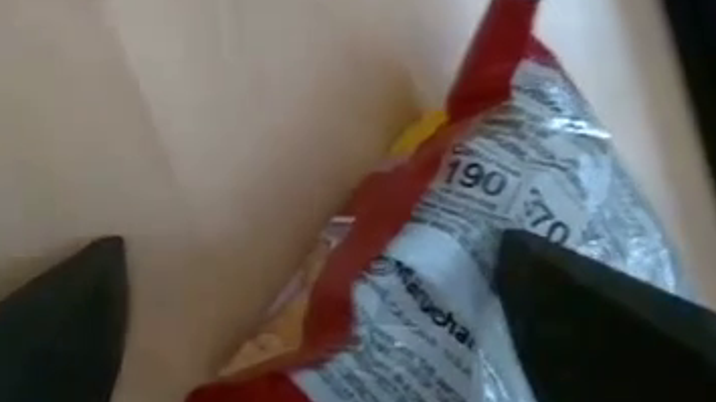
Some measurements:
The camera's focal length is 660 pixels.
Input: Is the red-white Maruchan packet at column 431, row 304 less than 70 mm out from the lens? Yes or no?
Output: no
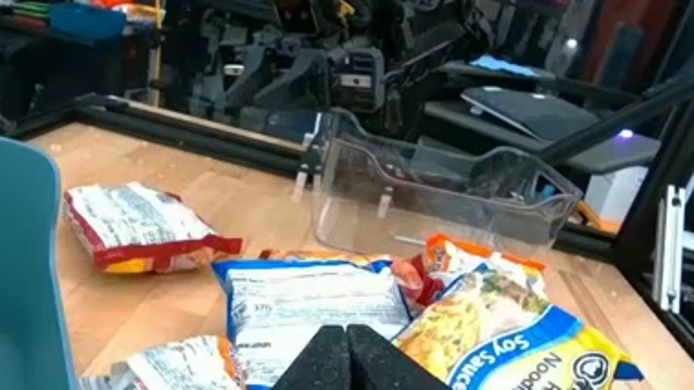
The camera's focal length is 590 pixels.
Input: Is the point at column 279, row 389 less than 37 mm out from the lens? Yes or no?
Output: no
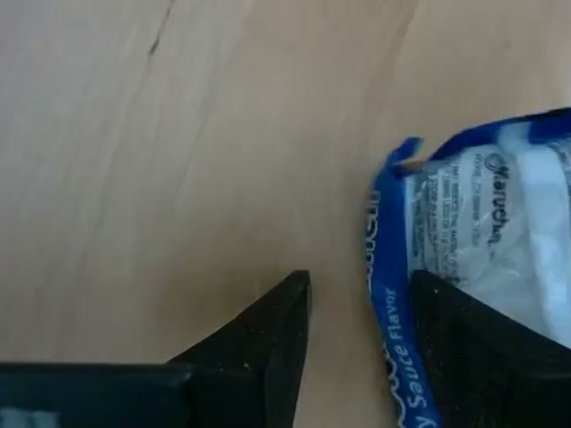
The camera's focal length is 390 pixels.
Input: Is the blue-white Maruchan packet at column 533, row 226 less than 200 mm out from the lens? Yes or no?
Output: yes
